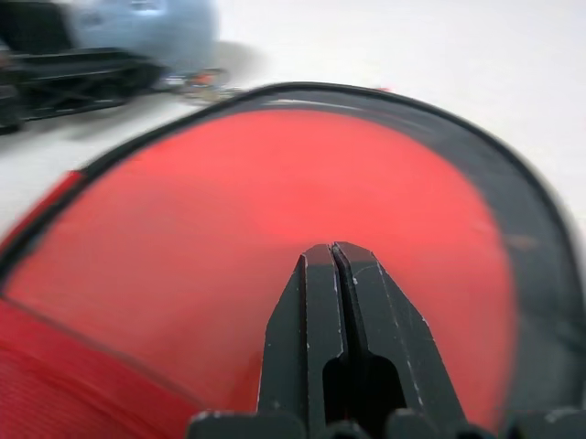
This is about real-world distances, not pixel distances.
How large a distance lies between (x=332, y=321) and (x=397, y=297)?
0.051 feet

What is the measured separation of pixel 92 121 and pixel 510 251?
21.1 cm

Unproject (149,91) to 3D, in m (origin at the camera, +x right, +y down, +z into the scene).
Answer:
(-0.082, -0.075, 0.211)

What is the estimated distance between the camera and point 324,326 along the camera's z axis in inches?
2.59

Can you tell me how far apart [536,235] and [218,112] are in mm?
140

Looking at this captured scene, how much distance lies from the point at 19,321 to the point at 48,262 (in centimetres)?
2.0

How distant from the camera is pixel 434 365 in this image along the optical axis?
60 mm

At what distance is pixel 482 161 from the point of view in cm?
14.9

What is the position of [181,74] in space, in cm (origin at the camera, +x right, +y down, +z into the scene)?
(-6.3, -8.6, 21.2)

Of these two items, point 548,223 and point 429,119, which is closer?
point 548,223

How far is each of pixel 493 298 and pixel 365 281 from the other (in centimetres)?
5.7

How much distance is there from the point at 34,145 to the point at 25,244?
92mm

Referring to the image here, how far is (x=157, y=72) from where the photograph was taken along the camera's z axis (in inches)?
7.85

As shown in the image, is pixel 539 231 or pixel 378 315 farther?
pixel 539 231

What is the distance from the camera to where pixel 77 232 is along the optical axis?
4.91 inches

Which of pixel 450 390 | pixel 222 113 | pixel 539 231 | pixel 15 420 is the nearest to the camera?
pixel 450 390

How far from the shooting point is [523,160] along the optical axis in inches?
6.19

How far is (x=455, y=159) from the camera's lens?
0.149 metres

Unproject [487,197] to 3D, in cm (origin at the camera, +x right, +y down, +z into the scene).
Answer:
(7.4, -0.8, 13.3)

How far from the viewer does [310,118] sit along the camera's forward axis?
172 millimetres

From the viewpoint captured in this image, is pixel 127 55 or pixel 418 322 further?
pixel 127 55

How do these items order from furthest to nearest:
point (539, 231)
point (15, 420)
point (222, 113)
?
1. point (222, 113)
2. point (539, 231)
3. point (15, 420)

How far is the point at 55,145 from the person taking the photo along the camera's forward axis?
187 millimetres
